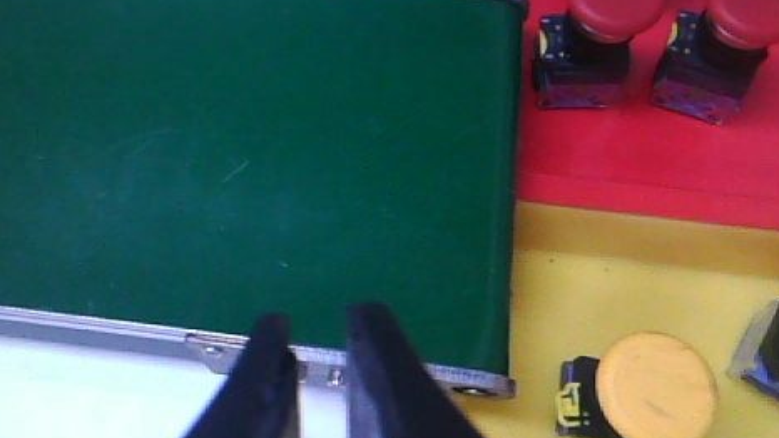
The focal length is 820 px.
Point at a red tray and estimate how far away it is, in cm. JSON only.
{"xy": [774, 169], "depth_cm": 37.3}
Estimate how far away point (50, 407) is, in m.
0.34
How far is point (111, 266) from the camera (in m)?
0.29
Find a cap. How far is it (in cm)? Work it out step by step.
Location: (656, 385)
Edges: (617, 431), (695, 353)
Size in pixels = √((695 − 617)² + (431 − 353)²) = 110 px
True size ≈ 3.7 cm
Distance from the camera = focal length × true size / size in pixels = 820 × 3.7 / 110 = 27.6 cm
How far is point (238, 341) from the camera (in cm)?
28.2
